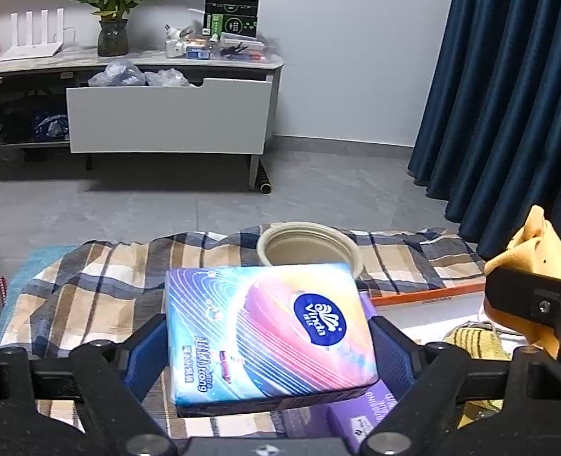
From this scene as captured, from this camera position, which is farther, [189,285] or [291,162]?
[291,162]

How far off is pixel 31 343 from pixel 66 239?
0.883 meters

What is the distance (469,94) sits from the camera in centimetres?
135.0

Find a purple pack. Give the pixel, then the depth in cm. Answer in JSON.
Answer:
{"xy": [354, 415], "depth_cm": 21.4}

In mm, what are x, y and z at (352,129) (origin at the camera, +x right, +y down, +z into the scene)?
(331, -452, 1812)

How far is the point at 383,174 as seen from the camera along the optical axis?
1.741m

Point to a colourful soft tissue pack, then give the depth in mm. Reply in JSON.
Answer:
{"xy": [272, 336], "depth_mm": 130}

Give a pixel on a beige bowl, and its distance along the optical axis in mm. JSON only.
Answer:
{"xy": [308, 247], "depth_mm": 370}

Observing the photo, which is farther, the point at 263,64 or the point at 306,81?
the point at 306,81

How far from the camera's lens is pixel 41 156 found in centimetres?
144.5

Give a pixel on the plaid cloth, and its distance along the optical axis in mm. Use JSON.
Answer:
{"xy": [80, 289], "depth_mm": 374}

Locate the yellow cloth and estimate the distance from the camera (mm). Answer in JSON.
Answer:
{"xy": [538, 250], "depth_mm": 144}

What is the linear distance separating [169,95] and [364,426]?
3.541 feet

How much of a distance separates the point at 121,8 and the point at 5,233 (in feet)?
2.669

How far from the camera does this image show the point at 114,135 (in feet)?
3.689

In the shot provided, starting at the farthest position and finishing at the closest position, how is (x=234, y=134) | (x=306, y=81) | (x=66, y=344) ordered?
(x=306, y=81) > (x=234, y=134) > (x=66, y=344)

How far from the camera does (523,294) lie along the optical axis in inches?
5.51

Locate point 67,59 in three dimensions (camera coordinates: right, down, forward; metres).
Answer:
(-0.708, -0.565, 1.136)

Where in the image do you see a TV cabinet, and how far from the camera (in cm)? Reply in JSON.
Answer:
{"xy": [168, 118], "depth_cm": 113.7}

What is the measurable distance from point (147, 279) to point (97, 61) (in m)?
1.001

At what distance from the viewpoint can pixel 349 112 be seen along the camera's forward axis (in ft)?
5.768

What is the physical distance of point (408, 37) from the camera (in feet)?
5.140

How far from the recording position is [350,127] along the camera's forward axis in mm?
1801
